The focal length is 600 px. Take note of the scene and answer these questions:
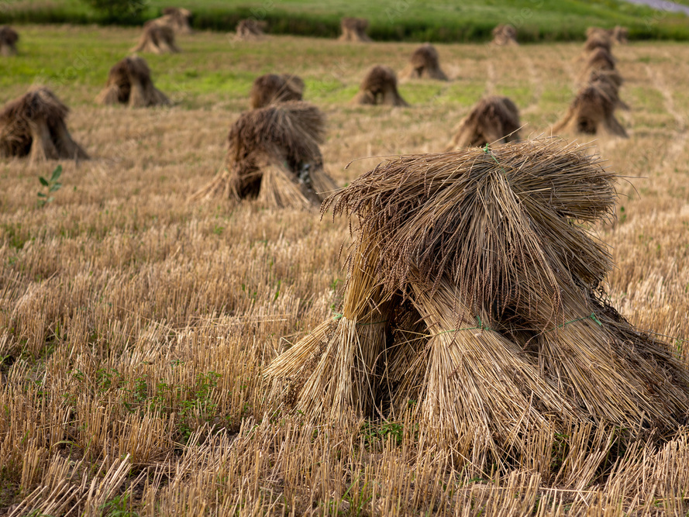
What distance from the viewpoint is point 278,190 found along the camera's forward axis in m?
8.23

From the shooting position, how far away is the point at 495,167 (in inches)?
126

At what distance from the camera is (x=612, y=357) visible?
3.00 m

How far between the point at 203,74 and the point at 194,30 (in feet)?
55.7

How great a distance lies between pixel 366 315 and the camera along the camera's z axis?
330cm

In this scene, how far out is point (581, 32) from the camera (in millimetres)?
44267

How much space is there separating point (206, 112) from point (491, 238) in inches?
618

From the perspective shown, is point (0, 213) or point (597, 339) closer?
point (597, 339)

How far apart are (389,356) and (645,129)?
15.1 meters

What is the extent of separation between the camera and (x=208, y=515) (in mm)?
2502

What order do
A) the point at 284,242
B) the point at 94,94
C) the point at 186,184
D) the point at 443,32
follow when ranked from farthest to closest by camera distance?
the point at 443,32 > the point at 94,94 > the point at 186,184 > the point at 284,242

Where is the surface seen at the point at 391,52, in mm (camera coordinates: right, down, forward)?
(2691, -11727, 33944)

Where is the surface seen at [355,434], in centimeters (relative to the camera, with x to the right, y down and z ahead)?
(6, 90, 306)

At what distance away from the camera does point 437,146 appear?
43.2ft

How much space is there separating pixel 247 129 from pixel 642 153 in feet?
29.2

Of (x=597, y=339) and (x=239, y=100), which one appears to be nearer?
(x=597, y=339)

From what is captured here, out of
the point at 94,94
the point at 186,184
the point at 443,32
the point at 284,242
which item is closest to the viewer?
the point at 284,242

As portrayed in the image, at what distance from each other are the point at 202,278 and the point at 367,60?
90.1ft

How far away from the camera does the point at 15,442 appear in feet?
9.19

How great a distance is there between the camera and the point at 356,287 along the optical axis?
327cm

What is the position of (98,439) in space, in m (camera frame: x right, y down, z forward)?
(-1.22, 0.90, 2.98)

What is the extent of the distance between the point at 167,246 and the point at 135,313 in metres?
1.88

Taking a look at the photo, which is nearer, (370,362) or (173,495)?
(173,495)
